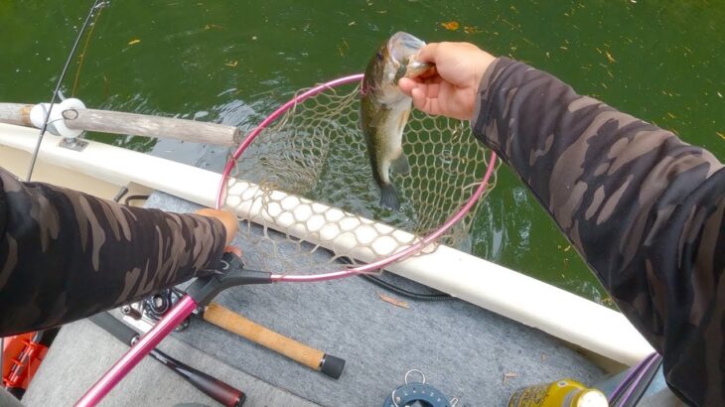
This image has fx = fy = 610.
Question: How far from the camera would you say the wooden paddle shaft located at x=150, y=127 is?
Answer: around 1.168 meters

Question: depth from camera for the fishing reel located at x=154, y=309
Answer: around 1.011 meters

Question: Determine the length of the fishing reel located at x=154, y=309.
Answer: around 0.103 meters

